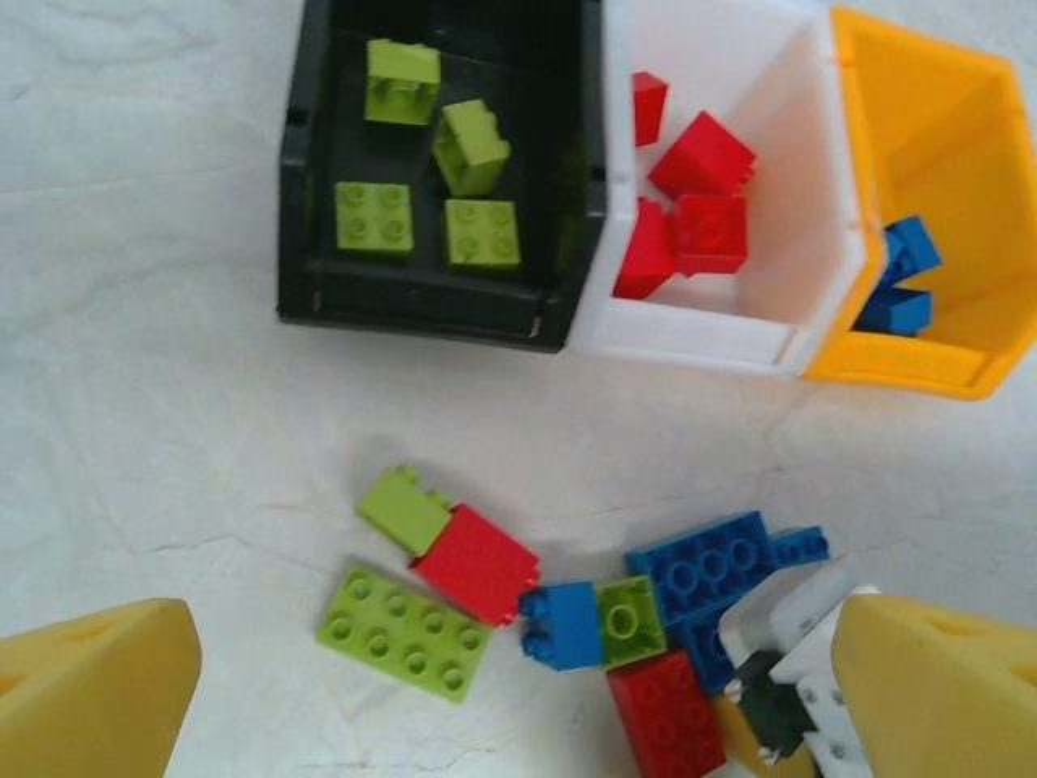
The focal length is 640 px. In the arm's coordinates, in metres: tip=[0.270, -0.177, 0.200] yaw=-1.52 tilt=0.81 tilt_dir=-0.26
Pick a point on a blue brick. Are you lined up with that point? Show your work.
Blue brick: pixel (704, 568)
Where the gripper would land if it went straight down: (380, 608)
Error right in the image: about 0.138 m
Error up in the image: about 0.014 m
Image right, in the arm's axes = (cos(yaw), sin(yaw)) = (cos(-1.52), sin(-1.52)) = (0.051, -0.999)
Image up, in the arm's axes = (-sin(yaw), cos(yaw)) = (0.999, 0.051)
Move = error right * image right + error up * image up = 0.138 * (0.051, -0.999) + 0.014 * (0.999, 0.051) = (0.021, -0.137) m
New position = tip + move = (0.270, -0.177) + (0.021, -0.137) = (0.291, -0.314) m
Length of the move = sqrt(0.021^2 + (-0.137)^2) = 0.139 m
Lined up (within 0.02 m)? 0.139 >= 0.02, so no
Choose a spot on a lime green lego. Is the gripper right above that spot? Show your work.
Lime green lego: pixel (379, 623)
Where the gripper would land if it went straight down: (380, 608)
Error right in the image: about 0.001 m
Error up in the image: about -0.006 m
Image right, in the arm's axes = (cos(yaw), sin(yaw)) = (cos(-1.52), sin(-1.52)) = (0.051, -0.999)
Image up, in the arm's axes = (-sin(yaw), cos(yaw)) = (0.999, 0.051)
Move = error right * image right + error up * image up = 0.001 * (0.051, -0.999) + (-0.006) * (0.999, 0.051) = (-0.006, -0.001) m
New position = tip + move = (0.270, -0.177) + (-0.006, -0.001) = (0.264, -0.178) m
Length of the move = sqrt((-0.006)^2 + (-0.001)^2) = 0.006 m
Lined up (within 0.02 m)? 0.006 < 0.02, so yes
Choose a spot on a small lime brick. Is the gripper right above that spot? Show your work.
Small lime brick: pixel (373, 211)
Where the gripper would land if it went straight down: (380, 608)
Error right in the image: about -0.013 m
Error up in the image: about 0.165 m
Image right, in the arm's axes = (cos(yaw), sin(yaw)) = (cos(-1.52), sin(-1.52)) = (0.051, -0.999)
Image up, in the arm's axes = (-sin(yaw), cos(yaw)) = (0.999, 0.051)
Move = error right * image right + error up * image up = -0.013 * (0.051, -0.999) + 0.165 * (0.999, 0.051) = (0.164, 0.021) m
New position = tip + move = (0.270, -0.177) + (0.164, 0.021) = (0.434, -0.156) m
Length of the move = sqrt(0.164^2 + 0.021^2) = 0.165 m
Lined up (within 0.02 m)? 0.165 >= 0.02, so no
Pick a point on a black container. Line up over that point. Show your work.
Black container: pixel (524, 55)
Where the gripper would land if it went straight down: (380, 608)
Error right in the image: about 0.059 m
Error up in the image: about 0.274 m
Image right, in the arm's axes = (cos(yaw), sin(yaw)) = (cos(-1.52), sin(-1.52)) = (0.051, -0.999)
Image up, in the arm's axes = (-sin(yaw), cos(yaw)) = (0.999, 0.051)
Move = error right * image right + error up * image up = 0.059 * (0.051, -0.999) + 0.274 * (0.999, 0.051) = (0.277, -0.045) m
New position = tip + move = (0.270, -0.177) + (0.277, -0.045) = (0.547, -0.222) m
Length of the move = sqrt(0.277^2 + (-0.045)^2) = 0.281 m
Lined up already (within 0.02 m)? 0.281 >= 0.02, so no
